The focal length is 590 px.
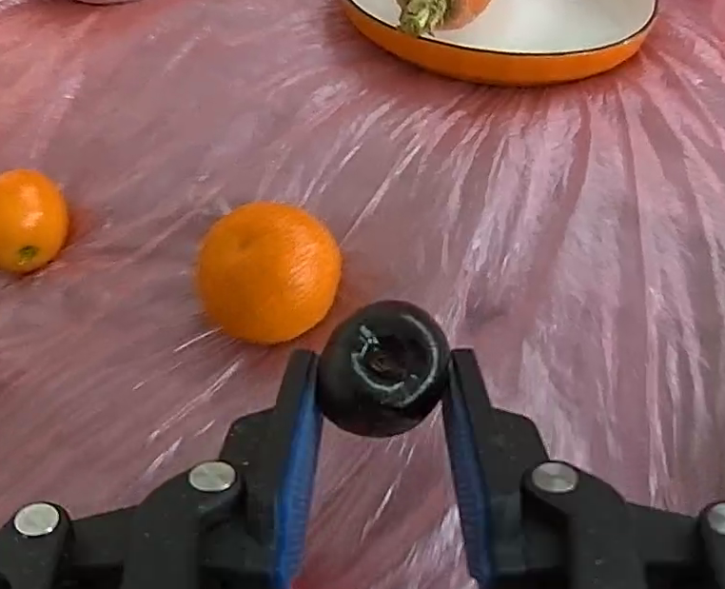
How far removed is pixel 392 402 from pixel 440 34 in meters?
0.199

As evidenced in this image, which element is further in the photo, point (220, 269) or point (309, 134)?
point (309, 134)

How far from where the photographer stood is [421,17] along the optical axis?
22.9 cm

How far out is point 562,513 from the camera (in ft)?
0.242

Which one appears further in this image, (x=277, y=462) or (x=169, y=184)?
(x=169, y=184)

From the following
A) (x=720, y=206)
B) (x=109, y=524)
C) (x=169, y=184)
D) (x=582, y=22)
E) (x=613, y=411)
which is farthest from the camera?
(x=582, y=22)

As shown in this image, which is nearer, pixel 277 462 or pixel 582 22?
pixel 277 462

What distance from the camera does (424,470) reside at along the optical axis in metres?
0.152

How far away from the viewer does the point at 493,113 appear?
0.227m

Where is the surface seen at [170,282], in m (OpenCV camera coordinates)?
(-0.067, -0.003, 0.197)

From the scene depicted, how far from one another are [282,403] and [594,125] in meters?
0.177

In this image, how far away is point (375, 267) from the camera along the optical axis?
0.625ft

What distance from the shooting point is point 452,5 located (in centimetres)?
23.8

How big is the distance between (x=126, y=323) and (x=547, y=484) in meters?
0.154

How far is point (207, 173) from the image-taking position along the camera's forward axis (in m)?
0.219

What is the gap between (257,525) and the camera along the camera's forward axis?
0.078 metres

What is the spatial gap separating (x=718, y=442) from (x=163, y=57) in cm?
27.8

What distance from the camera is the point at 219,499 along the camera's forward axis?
7.9cm

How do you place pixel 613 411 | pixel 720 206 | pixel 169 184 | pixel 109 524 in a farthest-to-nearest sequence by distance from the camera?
pixel 169 184 → pixel 720 206 → pixel 613 411 → pixel 109 524

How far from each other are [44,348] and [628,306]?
0.196 meters

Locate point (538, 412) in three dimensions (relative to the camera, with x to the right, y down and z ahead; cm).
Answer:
(4.8, 3.4, 15.6)

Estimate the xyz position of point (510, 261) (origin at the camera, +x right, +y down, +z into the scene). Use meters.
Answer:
(0.047, -0.010, 0.183)

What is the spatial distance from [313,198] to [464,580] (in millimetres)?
137
